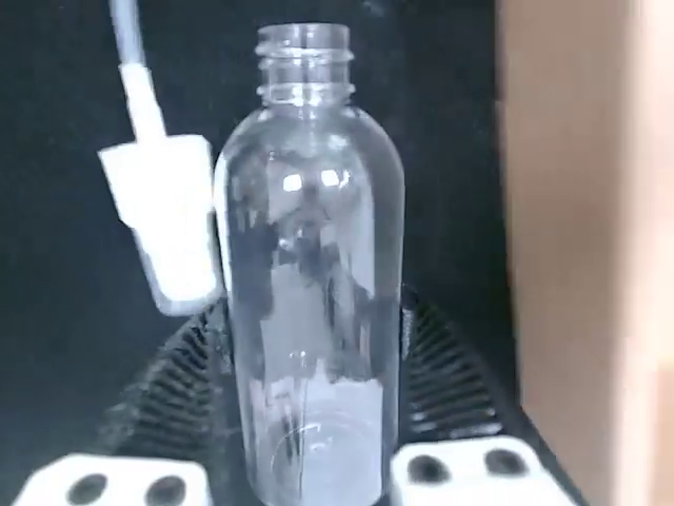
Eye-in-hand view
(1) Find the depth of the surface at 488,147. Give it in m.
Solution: That's 0.131 meters.
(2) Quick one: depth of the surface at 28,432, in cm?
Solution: Its depth is about 14.8 centimeters.
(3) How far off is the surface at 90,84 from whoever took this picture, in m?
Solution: Estimated at 0.116 meters.
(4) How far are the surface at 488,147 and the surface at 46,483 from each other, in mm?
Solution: Close to 122 millimeters.
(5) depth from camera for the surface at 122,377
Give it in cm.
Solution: Somewhere near 14.4 centimeters.
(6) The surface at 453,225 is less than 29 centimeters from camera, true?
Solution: Yes.
